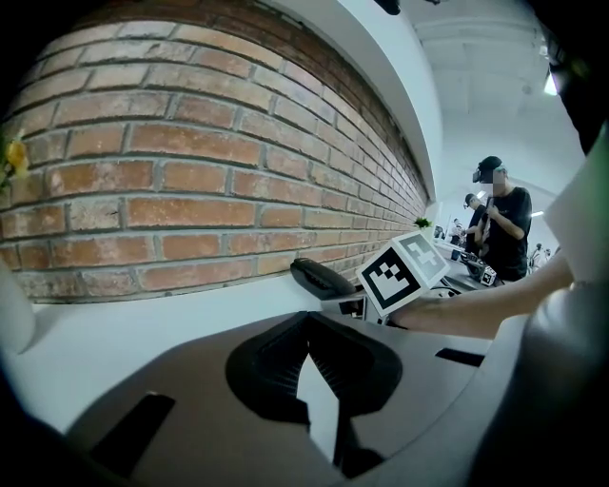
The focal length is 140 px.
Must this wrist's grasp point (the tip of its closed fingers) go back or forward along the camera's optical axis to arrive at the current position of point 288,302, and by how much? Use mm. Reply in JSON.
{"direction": "forward", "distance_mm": 162}

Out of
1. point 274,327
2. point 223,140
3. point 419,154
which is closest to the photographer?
point 274,327

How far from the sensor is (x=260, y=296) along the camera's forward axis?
0.276m

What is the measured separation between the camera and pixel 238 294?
26.8 cm

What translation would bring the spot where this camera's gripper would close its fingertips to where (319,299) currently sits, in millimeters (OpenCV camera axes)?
(21, 66, 183)

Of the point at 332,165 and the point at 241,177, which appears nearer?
the point at 241,177

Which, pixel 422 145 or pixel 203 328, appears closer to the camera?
pixel 203 328

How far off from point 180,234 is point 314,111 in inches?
15.42

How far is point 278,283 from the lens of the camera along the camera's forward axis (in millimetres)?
329

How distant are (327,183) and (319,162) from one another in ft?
0.206

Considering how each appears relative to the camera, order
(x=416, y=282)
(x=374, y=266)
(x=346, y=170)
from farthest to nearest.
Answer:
(x=346, y=170) > (x=374, y=266) > (x=416, y=282)

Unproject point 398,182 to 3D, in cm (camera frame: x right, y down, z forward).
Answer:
(53.9, -35.7, 71.7)

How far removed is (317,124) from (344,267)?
0.504m

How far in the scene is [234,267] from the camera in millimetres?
280

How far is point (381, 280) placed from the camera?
0.478 ft

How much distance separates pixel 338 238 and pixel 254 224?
294 mm

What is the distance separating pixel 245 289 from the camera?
0.287 metres

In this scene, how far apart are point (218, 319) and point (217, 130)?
0.314 m

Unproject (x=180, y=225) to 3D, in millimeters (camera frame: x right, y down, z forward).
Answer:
(-209, -29, 193)

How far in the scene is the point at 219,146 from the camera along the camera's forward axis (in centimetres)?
19.3

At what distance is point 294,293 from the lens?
12.01 inches

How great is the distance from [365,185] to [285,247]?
1.279 ft

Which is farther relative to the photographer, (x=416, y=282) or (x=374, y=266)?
(x=374, y=266)

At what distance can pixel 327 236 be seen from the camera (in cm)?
44.3

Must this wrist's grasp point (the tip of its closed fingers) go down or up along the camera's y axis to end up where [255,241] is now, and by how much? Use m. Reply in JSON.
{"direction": "up", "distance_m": 0.058}

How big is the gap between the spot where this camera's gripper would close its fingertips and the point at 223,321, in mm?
181

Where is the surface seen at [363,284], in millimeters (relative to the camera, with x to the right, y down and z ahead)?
(70, 51, 163)
